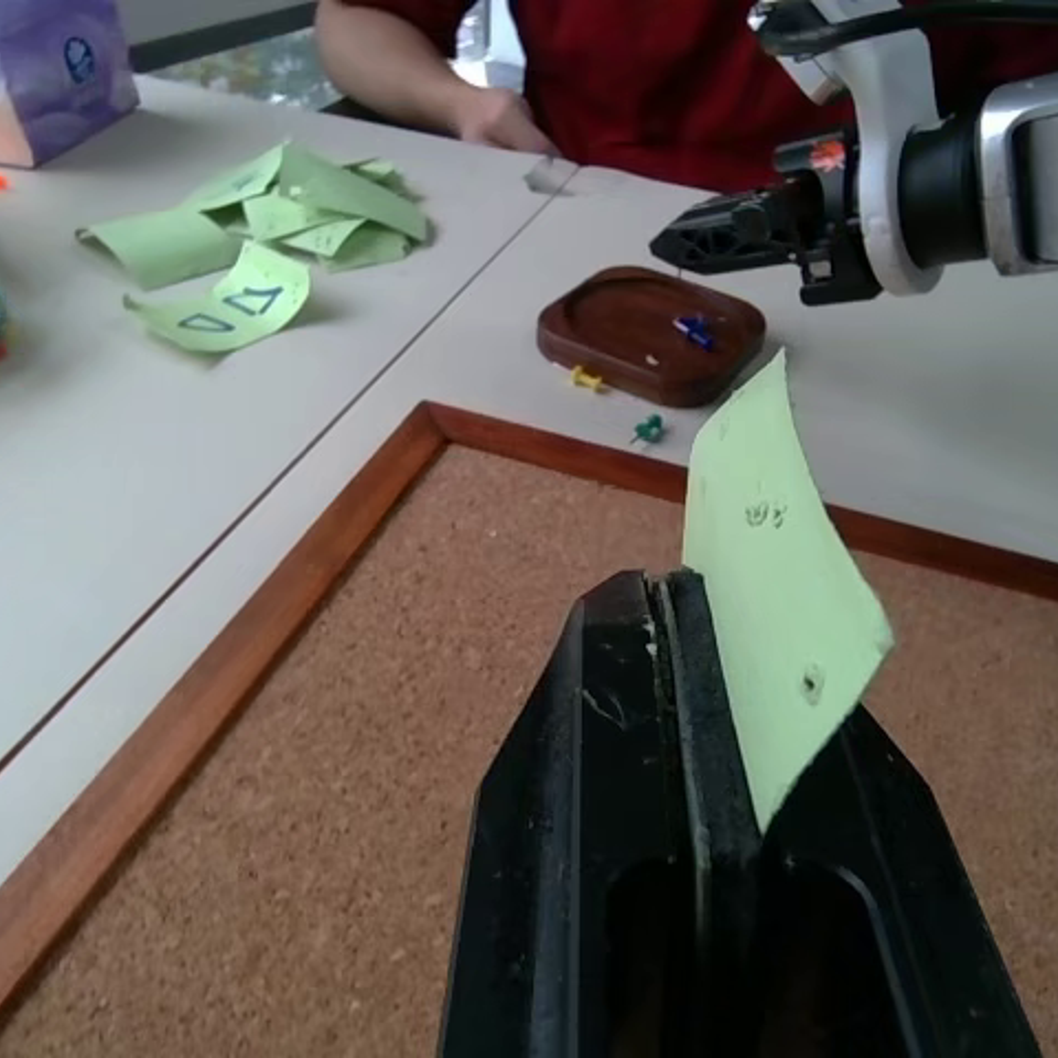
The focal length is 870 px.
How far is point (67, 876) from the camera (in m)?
0.185
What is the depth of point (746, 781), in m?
0.063
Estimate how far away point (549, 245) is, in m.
0.505
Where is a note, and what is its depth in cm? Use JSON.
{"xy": [263, 292], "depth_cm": 42.3}
